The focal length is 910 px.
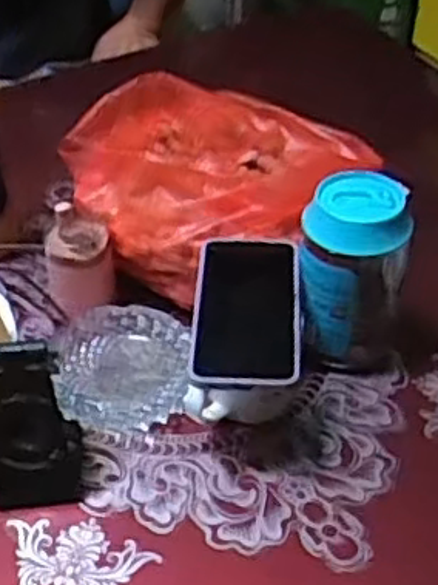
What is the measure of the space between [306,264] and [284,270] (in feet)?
0.10

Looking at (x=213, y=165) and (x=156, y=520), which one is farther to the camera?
(x=213, y=165)

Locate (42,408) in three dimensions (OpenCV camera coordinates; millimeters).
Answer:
(-122, 80, 618)

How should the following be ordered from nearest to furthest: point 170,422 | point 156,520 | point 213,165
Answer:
1. point 156,520
2. point 170,422
3. point 213,165

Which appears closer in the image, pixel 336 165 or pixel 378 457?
pixel 378 457

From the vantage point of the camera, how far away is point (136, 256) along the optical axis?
2.580 ft

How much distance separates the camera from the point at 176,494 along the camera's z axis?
0.66 metres

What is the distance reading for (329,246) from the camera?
68.6 centimetres

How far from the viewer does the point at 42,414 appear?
2.038ft

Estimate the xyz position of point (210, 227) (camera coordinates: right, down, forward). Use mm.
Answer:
(-7, -51, 767)

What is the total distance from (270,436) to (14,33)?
1.00 m

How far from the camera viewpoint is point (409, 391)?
74.0 centimetres

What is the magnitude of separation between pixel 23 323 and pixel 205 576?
0.991ft

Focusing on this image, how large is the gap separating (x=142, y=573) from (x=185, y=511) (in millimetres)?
60

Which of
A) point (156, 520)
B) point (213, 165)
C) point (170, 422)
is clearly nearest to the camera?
point (156, 520)

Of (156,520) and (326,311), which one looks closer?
(156,520)

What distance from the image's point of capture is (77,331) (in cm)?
76.5

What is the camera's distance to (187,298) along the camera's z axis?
0.80 metres

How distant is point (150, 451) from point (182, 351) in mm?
97

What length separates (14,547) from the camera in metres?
0.62

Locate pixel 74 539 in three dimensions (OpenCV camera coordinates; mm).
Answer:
(-103, 175, 625)

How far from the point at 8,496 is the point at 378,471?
10.87 inches

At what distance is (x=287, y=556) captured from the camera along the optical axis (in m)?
0.62
